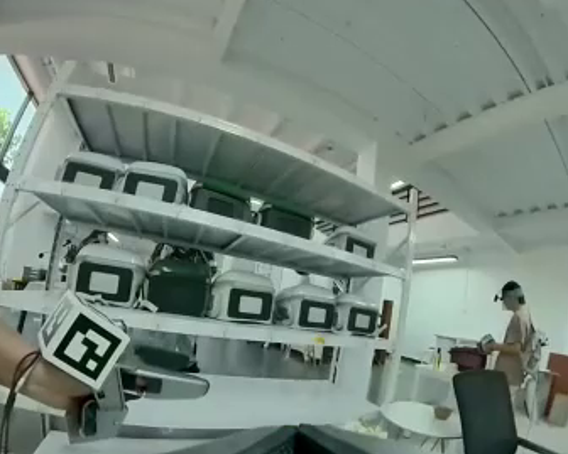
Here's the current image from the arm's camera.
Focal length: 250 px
Of the two, the surface at (487, 220) and the surface at (529, 336), which one is farther back? Answer in a sentence.
Answer:
The surface at (487, 220) is more distant.
How far is the surface at (465, 171) from me, looking through this camera? Answer in feet. Tell me briefly.
Answer:
Looks like 8.2 ft.
What's the straight distance from the surface at (286, 385) over to the surface at (445, 341)? Answer in feet. Tell me briefly.
Answer:
Close to 12.3 ft.
What is the distance between the camera and the surface at (445, 341)? Answer in feet. Tell me briefly.
Answer:
About 12.0 ft.
